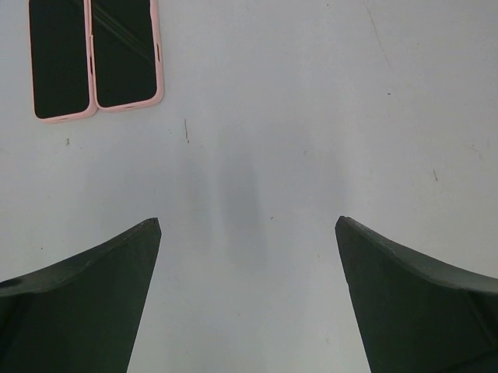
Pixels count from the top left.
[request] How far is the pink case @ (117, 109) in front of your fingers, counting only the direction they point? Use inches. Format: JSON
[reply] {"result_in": 7.4}
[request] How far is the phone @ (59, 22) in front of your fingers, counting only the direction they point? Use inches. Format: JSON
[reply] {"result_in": 10.8}
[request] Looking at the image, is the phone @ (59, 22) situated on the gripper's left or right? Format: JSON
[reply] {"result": "left"}
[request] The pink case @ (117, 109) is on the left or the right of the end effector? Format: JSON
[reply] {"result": "left"}
